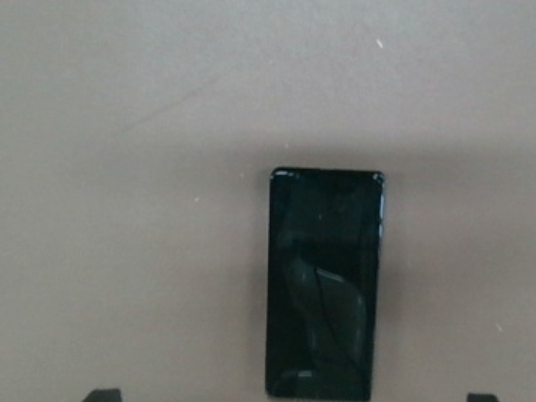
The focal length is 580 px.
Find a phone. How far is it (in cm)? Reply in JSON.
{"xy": [325, 211], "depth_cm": 36.2}
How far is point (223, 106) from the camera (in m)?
0.363
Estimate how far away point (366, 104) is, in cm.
36.3
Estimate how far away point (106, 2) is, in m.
0.351
